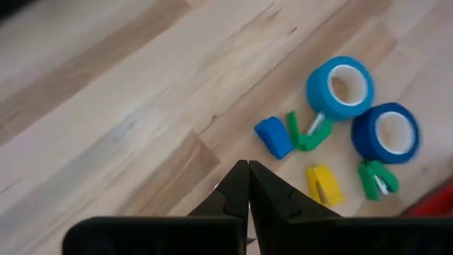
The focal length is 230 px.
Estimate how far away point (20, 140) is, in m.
0.186
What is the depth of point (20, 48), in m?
0.196
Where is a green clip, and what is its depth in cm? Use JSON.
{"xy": [371, 168], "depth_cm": 22.8}
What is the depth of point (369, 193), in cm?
23.2
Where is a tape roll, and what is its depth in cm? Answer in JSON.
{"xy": [384, 131], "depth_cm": 22.8}
